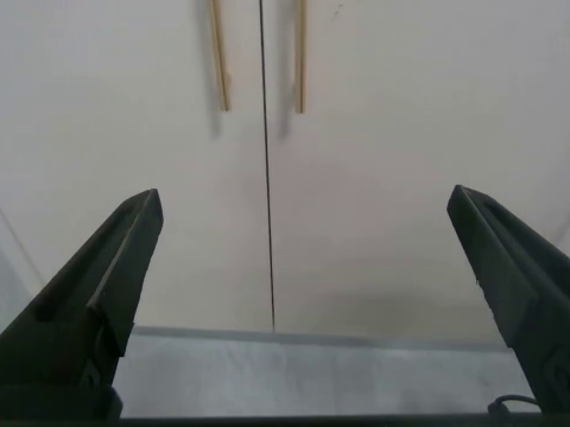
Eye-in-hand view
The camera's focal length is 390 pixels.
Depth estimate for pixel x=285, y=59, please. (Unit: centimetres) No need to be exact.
~42cm.

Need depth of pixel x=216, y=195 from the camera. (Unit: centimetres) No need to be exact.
~54cm.

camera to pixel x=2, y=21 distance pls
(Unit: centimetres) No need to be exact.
~40cm.

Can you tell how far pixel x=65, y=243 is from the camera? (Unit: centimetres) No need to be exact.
~60cm.

